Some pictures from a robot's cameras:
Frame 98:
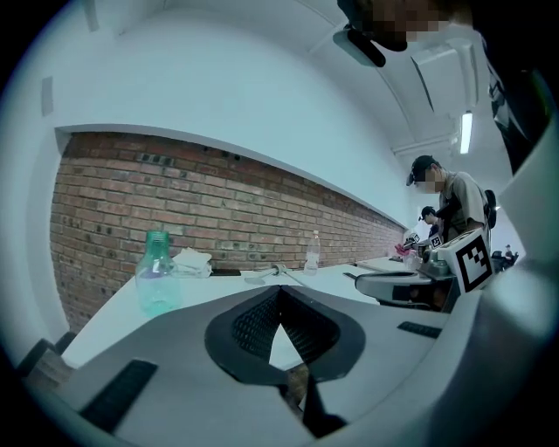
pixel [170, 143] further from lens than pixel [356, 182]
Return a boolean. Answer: false
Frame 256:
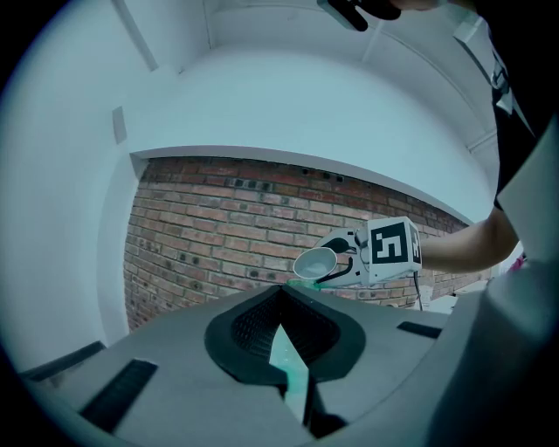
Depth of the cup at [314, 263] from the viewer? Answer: 26.0 cm
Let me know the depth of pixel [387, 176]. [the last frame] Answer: 52.3 cm
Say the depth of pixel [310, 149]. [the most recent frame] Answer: 51.0 cm
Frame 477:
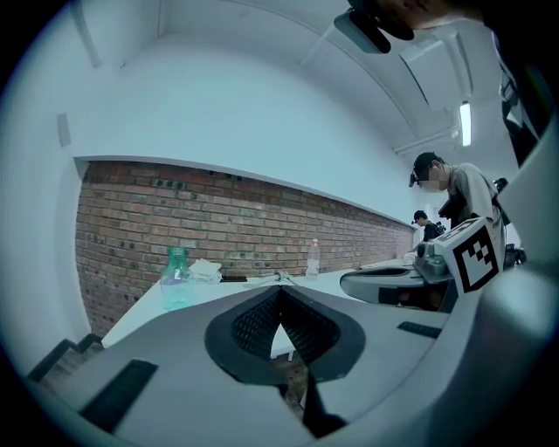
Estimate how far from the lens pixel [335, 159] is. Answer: 61.9 cm
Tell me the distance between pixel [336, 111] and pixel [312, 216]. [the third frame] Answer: 51.7 cm
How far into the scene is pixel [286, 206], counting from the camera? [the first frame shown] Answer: 56.1 cm
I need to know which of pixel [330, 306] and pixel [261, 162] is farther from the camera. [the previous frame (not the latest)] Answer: pixel [261, 162]
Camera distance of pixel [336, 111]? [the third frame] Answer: 46.4 cm
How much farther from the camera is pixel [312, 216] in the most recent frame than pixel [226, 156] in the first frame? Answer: 21.4 cm
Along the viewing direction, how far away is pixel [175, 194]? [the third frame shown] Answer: 45.6 cm
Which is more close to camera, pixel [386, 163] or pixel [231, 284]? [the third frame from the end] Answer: pixel [231, 284]
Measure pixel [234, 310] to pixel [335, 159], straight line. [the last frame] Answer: 74.4 cm
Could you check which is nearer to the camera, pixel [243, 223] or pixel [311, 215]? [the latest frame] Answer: pixel [243, 223]
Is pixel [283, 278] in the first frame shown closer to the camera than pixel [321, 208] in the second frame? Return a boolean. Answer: true
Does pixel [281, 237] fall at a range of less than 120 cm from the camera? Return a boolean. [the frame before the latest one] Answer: true
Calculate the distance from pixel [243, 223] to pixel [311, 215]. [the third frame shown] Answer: 32.7 cm
